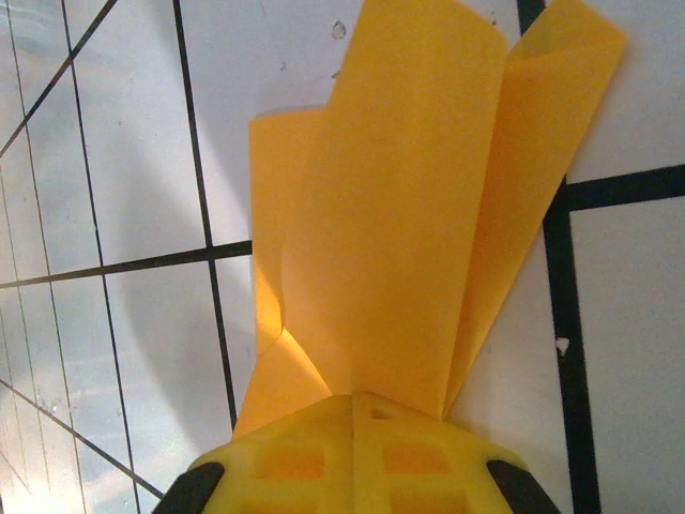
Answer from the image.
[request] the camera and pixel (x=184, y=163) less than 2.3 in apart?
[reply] Nope
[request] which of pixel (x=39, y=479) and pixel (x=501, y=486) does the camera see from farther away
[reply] pixel (x=39, y=479)
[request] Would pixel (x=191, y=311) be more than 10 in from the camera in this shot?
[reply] Nope
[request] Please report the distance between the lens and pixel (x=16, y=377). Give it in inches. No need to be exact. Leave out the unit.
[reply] 15
